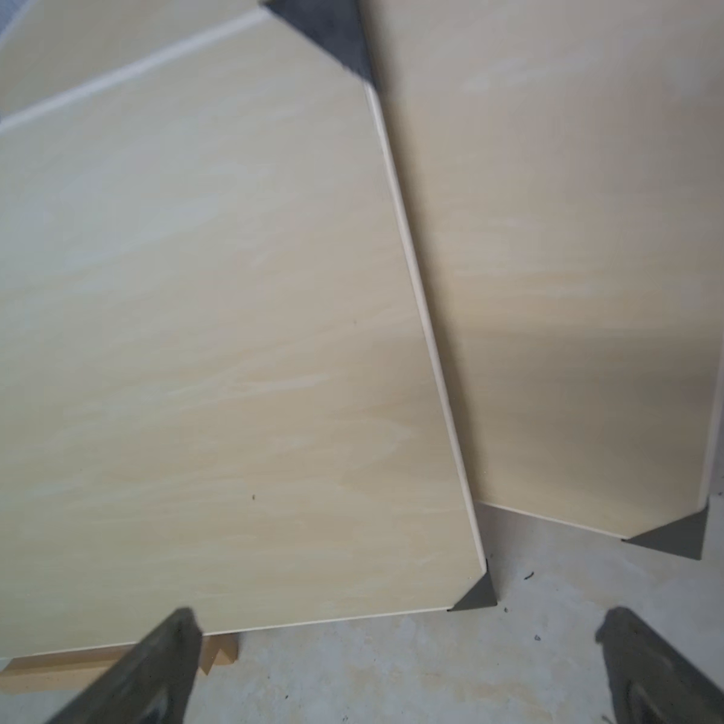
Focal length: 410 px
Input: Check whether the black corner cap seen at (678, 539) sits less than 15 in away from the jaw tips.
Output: yep
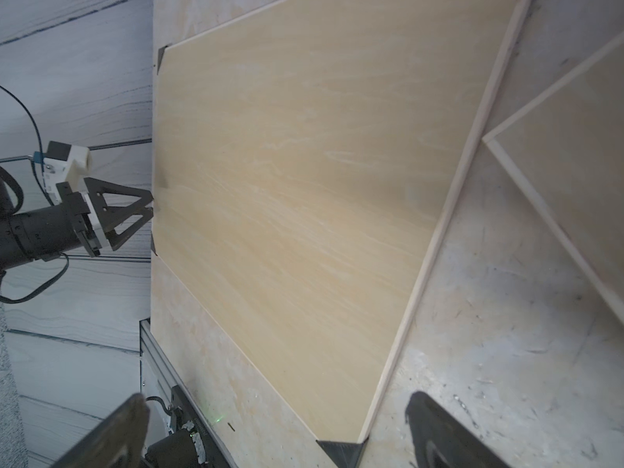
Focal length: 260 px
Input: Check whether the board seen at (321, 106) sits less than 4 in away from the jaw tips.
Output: nope
